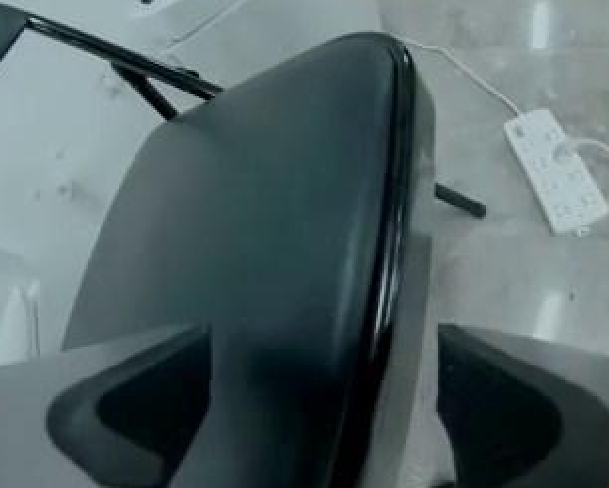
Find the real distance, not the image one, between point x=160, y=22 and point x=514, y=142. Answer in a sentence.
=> The distance is about 30.6 inches.
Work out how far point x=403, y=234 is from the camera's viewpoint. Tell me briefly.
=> About 4.4 inches from the camera.
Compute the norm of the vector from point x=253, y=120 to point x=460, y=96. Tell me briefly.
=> Straight line: 22.9 inches.
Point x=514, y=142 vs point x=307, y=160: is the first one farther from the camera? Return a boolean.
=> true
